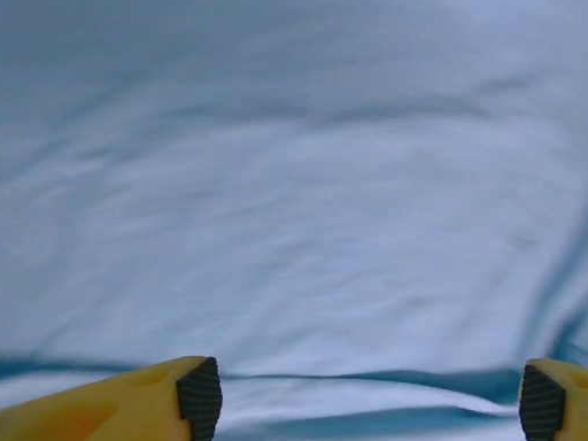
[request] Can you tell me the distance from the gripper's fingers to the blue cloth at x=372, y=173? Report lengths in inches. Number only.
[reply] 6
